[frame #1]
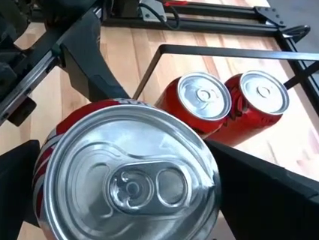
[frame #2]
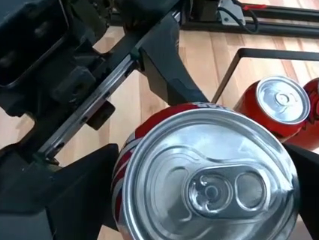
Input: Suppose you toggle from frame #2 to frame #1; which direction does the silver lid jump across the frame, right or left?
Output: Left.
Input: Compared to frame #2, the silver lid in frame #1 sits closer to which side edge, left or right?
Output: Left.
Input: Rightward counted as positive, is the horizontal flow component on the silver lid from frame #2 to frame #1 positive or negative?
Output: Negative.
